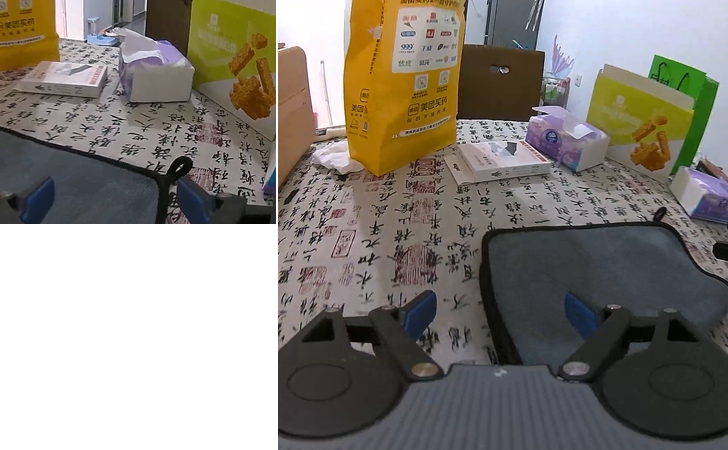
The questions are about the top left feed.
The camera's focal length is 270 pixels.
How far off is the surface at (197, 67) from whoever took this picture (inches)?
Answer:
~17.9 inches
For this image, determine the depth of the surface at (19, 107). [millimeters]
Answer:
~392 millimeters
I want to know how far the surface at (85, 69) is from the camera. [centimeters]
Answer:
~47.0 centimeters
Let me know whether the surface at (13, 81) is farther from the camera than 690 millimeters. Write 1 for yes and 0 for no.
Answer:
0
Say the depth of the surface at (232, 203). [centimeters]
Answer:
~8.6 centimeters
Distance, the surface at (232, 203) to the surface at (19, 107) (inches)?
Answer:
~14.8 inches
